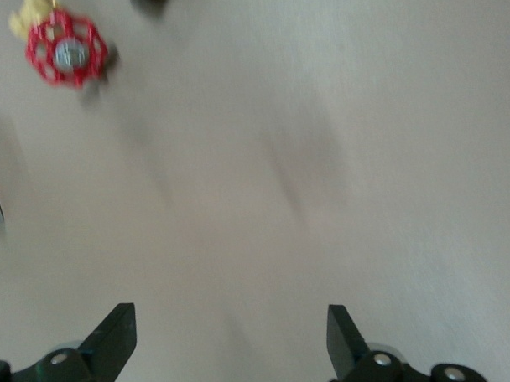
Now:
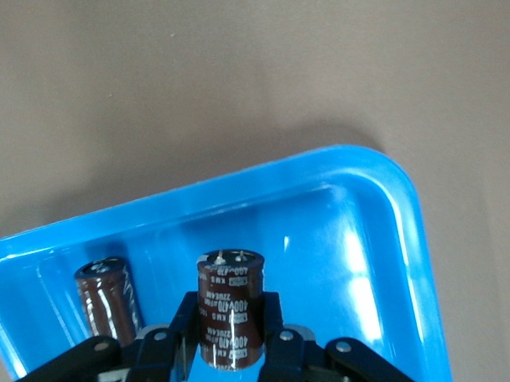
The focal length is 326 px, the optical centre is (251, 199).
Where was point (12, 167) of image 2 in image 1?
out of view
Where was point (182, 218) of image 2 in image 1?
out of view
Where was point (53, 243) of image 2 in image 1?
out of view
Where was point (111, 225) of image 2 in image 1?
out of view
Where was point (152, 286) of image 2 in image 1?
out of view
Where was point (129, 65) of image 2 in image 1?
out of view
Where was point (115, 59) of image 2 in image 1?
out of view
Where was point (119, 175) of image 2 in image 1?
out of view
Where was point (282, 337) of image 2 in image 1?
on the gripper
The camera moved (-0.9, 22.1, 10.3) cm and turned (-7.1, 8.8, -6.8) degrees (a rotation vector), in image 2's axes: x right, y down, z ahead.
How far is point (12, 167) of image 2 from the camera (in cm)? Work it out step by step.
In image 1: out of view, so can't triangulate
Depth by eye ≈ 20.4 cm
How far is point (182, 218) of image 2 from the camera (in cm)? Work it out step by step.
In image 1: out of view, so can't triangulate
Depth by eye ≈ 16.6 cm
